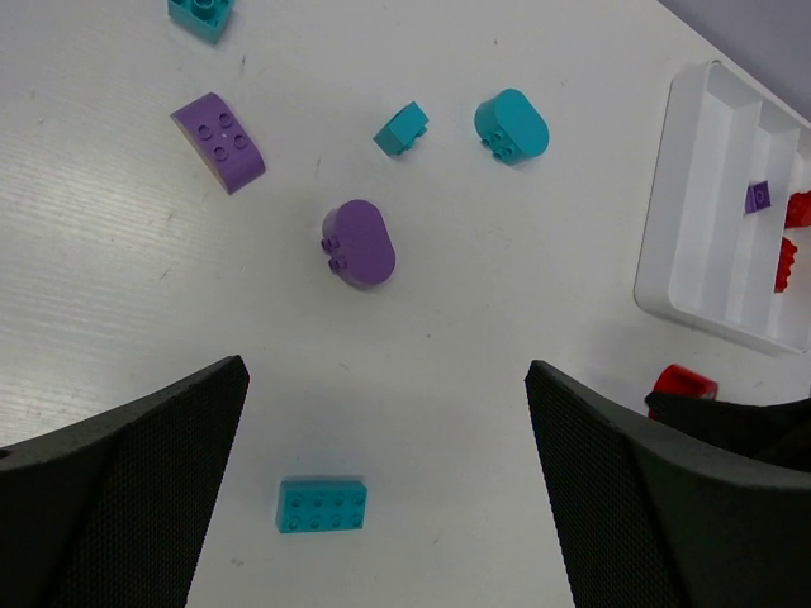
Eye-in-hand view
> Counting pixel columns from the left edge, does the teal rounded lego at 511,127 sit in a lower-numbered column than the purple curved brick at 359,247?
no
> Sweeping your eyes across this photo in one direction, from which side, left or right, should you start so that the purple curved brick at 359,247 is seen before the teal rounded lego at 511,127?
left
